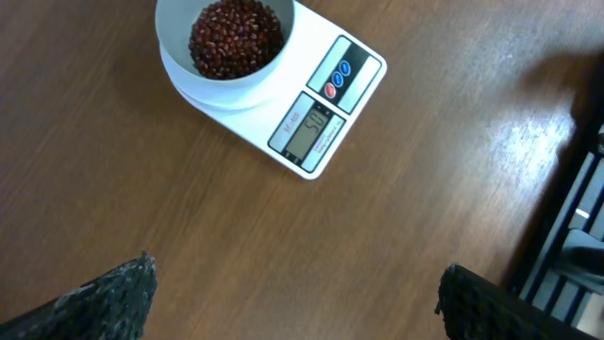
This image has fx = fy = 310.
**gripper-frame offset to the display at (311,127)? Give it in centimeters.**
1.0 centimeters to the right, 2.7 centimeters down, 23.1 centimeters forward

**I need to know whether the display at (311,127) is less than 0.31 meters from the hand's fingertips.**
yes

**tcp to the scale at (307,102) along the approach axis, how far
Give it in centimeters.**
about 24.4 centimeters

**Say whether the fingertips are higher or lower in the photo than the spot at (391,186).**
lower

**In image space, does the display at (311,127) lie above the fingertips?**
yes

